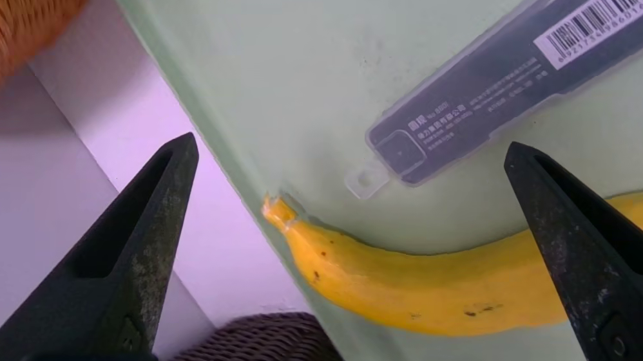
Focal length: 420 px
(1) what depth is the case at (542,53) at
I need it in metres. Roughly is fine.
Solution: 0.14
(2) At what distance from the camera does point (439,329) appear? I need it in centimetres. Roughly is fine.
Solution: 20
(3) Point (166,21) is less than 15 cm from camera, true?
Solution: Nope.
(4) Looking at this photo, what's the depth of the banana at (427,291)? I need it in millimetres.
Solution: 197
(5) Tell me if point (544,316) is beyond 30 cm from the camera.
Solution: Nope.
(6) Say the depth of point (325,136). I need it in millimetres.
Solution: 223
